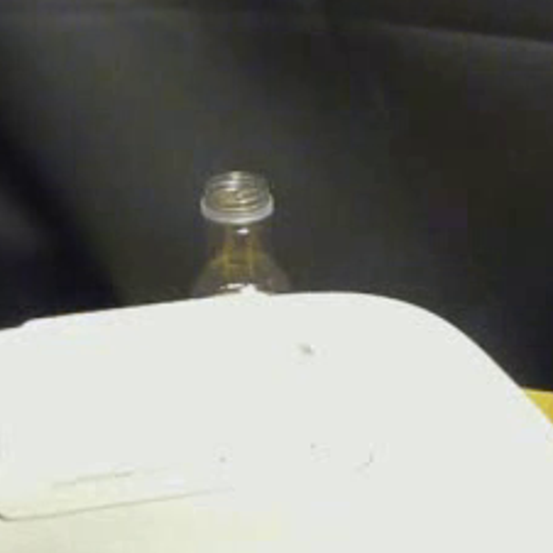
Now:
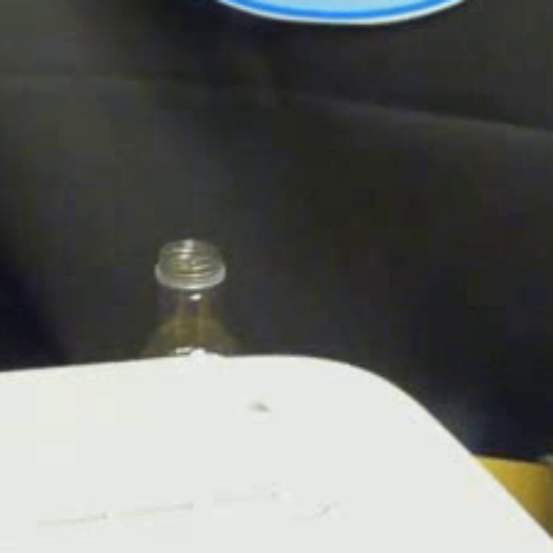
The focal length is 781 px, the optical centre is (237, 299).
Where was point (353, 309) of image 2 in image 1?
[418, 240]
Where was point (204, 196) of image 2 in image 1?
[258, 128]
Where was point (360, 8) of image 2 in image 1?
out of view
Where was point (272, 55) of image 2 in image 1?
out of view
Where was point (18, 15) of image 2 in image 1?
out of view
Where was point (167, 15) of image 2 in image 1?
out of view
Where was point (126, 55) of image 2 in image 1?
out of view
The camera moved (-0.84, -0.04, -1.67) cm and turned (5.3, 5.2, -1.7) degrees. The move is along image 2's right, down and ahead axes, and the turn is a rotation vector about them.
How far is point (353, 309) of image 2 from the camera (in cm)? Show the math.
Match in image 1: (418, 240)
Lens distortion: too large to triangulate
Depth by eye ≈ 59.1 cm
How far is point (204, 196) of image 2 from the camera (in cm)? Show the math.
Match in image 1: (258, 128)
Lens distortion: too large to triangulate
Depth by eye ≈ 58.2 cm
